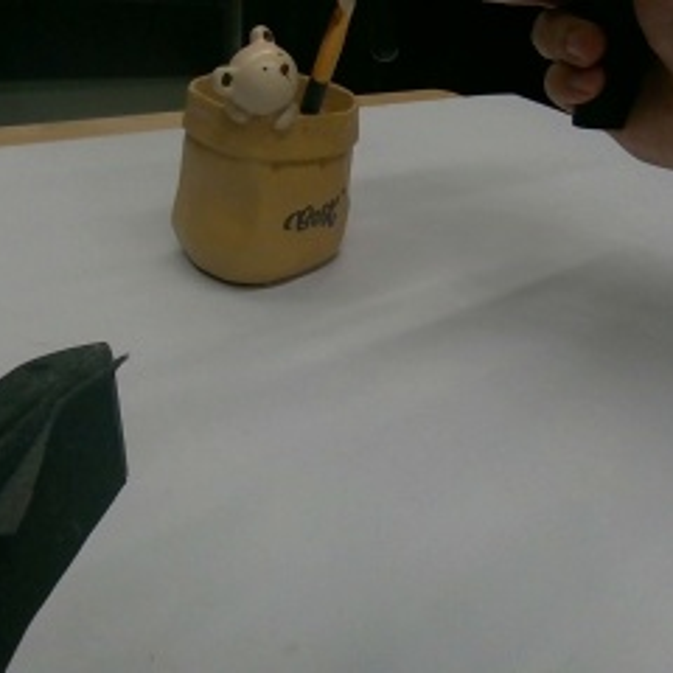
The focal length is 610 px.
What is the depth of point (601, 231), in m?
0.389
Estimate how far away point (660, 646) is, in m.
0.163
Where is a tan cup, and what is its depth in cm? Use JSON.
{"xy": [264, 197], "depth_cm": 25.6}
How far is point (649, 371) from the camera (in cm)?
26.9
